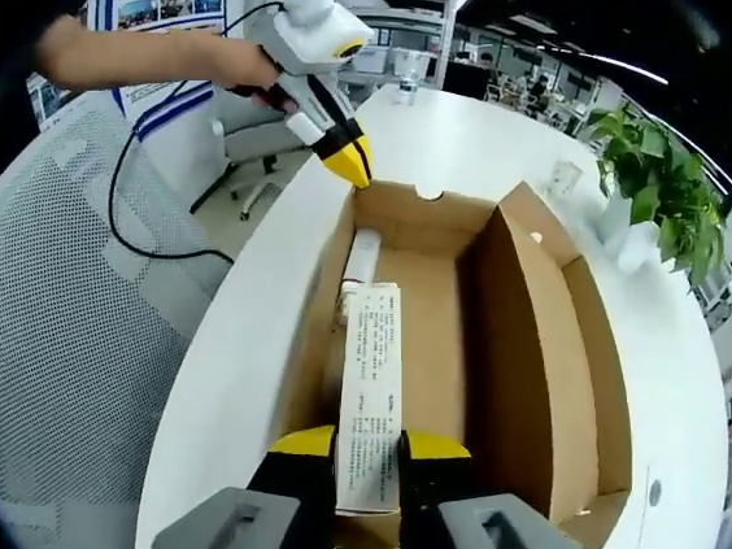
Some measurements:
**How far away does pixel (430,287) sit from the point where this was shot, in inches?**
11.5

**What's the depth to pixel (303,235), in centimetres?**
33.9

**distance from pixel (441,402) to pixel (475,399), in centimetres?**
3.3

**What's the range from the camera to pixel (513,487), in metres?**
0.123

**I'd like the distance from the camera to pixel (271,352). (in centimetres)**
23.4

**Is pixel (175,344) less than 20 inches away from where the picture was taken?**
Yes.

